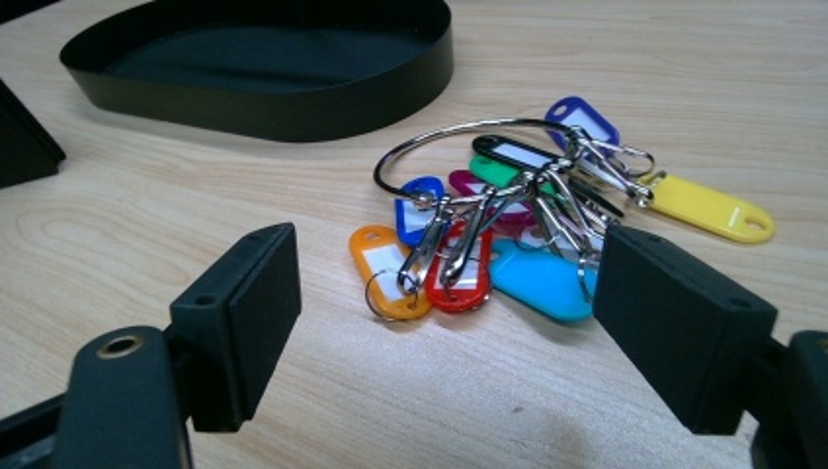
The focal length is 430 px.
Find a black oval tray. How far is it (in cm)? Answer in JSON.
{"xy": [293, 122], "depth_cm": 22.3}
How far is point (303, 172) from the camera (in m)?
0.214
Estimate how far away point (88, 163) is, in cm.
24.6
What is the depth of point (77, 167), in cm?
24.4
